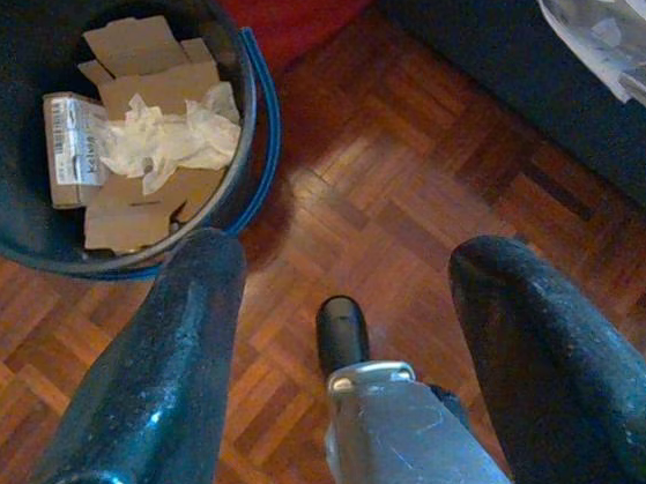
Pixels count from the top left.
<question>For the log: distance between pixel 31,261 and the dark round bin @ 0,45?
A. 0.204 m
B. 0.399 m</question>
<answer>A</answer>
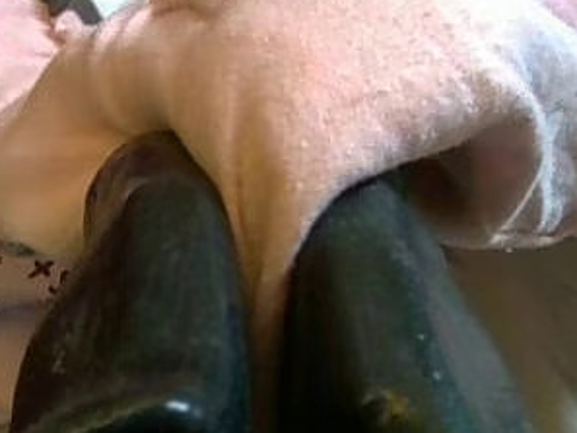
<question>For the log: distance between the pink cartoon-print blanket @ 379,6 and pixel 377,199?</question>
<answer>0.020 m</answer>
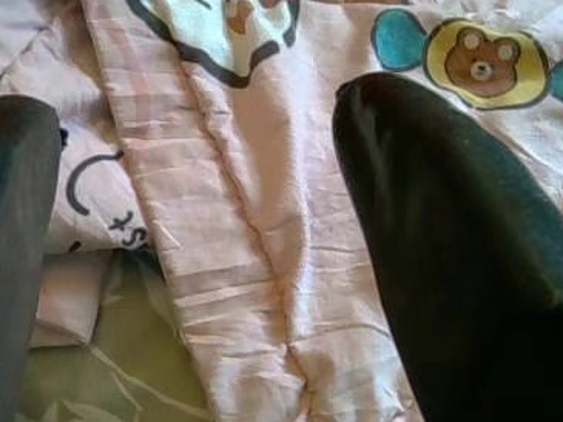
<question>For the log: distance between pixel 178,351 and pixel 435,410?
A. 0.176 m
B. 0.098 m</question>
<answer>A</answer>
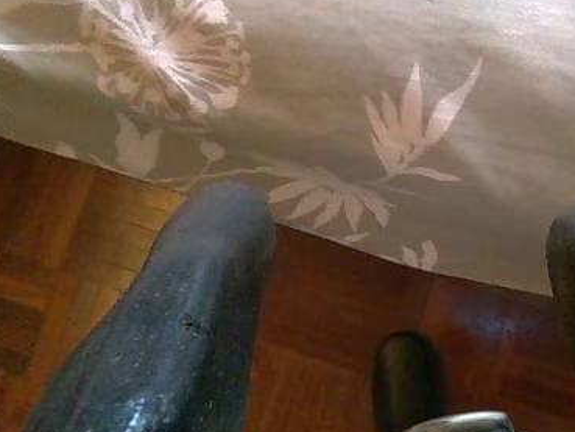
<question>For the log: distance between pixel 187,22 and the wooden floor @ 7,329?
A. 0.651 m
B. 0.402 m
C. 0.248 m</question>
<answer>A</answer>
